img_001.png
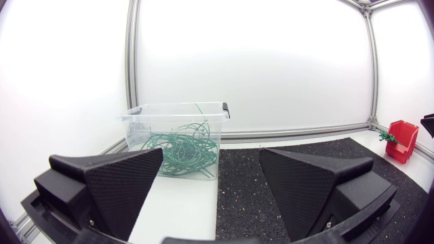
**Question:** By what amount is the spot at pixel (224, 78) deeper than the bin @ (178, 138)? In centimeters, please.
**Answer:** 26.2 centimetres

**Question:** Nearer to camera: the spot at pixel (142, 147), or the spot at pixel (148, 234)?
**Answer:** the spot at pixel (148, 234)

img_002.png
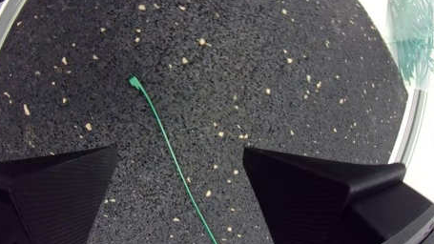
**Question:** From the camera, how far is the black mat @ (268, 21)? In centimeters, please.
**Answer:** 18.7 centimetres

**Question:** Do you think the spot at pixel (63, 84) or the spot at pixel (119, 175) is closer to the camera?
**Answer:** the spot at pixel (63, 84)

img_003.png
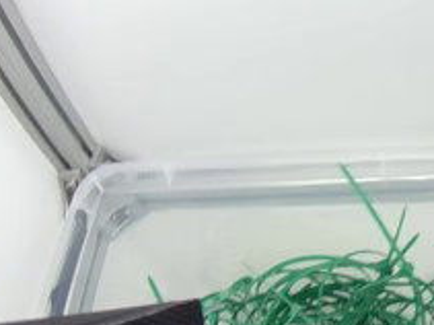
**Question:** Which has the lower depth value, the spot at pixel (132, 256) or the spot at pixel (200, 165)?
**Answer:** the spot at pixel (200, 165)

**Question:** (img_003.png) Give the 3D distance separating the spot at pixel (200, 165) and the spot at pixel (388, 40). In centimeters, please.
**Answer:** 18.0 centimetres

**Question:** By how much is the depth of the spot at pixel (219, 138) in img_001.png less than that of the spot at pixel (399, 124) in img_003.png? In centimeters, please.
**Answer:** 8.7 centimetres

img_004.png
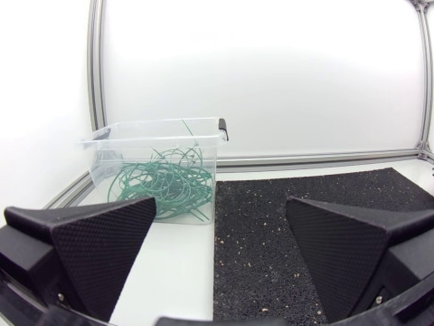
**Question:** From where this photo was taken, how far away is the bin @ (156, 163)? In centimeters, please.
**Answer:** 32.2 centimetres

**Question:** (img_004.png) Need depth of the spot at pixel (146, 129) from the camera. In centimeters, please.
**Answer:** 47.0 centimetres

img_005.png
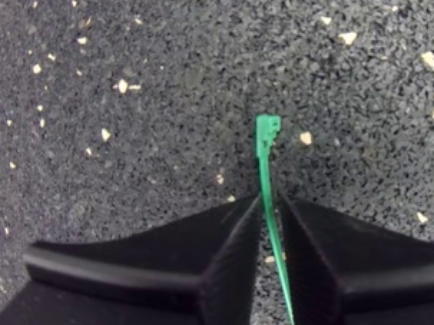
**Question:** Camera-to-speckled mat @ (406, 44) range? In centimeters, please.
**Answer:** 9.7 centimetres

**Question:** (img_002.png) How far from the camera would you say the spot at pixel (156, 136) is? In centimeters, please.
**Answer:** 17.2 centimetres

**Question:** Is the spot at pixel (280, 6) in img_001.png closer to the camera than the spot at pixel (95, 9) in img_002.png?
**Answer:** no

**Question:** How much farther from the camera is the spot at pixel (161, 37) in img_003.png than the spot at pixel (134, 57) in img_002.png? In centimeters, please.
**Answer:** 23.9 centimetres

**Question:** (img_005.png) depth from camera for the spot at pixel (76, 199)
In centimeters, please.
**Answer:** 14.5 centimetres

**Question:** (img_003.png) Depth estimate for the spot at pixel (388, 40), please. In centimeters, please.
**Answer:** 34.4 centimetres

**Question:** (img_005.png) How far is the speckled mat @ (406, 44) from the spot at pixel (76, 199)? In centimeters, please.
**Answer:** 15.5 centimetres

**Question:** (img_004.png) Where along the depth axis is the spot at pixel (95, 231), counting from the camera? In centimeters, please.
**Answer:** 6.5 centimetres

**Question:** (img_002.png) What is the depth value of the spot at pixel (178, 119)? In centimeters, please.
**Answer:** 17.6 centimetres

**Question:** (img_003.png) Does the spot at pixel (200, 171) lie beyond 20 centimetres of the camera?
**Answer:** yes

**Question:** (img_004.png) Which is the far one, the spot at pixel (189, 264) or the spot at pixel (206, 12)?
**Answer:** the spot at pixel (206, 12)

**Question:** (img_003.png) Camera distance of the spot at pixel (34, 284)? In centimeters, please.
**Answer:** 44.0 centimetres

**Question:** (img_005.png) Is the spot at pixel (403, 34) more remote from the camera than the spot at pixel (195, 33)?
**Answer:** no

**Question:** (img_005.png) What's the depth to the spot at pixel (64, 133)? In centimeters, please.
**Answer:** 14.2 centimetres

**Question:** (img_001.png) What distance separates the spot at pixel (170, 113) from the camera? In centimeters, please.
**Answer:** 49.4 centimetres

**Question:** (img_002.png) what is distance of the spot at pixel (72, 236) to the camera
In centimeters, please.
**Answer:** 6.6 centimetres

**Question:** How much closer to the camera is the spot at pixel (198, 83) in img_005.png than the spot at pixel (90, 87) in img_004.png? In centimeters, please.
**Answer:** 39.2 centimetres

